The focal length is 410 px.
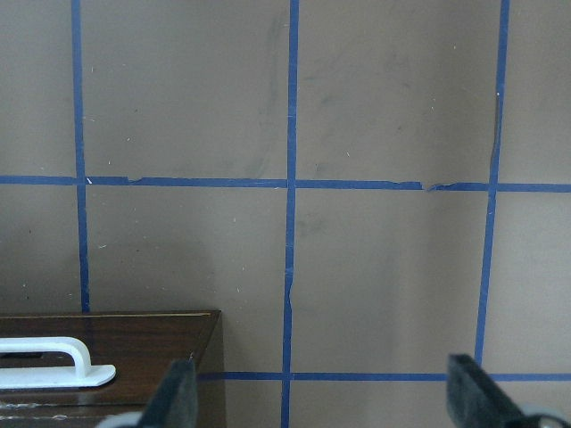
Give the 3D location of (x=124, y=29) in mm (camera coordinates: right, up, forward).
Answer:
(-180, 207, 459)

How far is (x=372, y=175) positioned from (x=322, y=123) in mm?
84

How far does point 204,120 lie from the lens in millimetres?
473

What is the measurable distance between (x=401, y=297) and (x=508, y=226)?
0.15 meters

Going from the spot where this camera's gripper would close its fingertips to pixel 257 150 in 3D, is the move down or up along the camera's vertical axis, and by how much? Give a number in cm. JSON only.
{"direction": "up", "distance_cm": 13.3}

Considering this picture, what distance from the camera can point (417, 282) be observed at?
0.50 meters

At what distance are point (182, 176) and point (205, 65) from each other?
0.13 m

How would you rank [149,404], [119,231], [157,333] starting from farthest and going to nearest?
[119,231]
[157,333]
[149,404]

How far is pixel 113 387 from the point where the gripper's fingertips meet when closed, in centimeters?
27.3

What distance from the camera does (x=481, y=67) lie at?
1.540ft

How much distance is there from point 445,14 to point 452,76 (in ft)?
0.22

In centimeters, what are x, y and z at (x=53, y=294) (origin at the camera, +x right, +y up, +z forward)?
(-28.1, -9.5, 49.7)

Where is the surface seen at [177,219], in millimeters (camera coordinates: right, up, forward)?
(-129, -5, 487)

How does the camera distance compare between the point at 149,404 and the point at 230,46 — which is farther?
the point at 230,46

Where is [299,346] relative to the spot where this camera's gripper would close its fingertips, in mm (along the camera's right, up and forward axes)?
(3, -103, 349)

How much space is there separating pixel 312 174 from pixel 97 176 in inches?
9.81

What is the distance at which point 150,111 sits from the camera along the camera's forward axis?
18.53 inches

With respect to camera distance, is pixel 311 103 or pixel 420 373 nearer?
pixel 311 103

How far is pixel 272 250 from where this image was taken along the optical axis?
494 millimetres

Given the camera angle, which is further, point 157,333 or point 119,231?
point 119,231

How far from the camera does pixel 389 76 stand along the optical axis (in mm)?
470

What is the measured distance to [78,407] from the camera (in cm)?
30.8

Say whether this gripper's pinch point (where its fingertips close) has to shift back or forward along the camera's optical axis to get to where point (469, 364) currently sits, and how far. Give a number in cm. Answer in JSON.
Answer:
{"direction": "back", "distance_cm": 2.8}

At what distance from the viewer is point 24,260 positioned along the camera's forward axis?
1.610 feet

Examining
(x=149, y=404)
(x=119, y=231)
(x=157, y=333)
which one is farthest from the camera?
(x=119, y=231)

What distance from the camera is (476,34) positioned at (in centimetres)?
46.5

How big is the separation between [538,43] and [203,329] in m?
0.49
